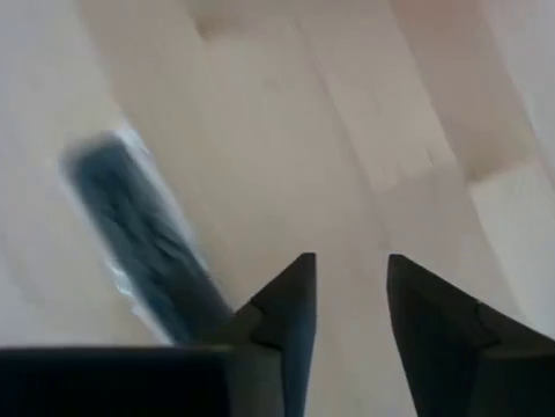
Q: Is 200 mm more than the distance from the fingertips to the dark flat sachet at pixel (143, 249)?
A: Yep
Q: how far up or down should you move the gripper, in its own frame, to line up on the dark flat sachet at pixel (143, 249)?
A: 22 mm down
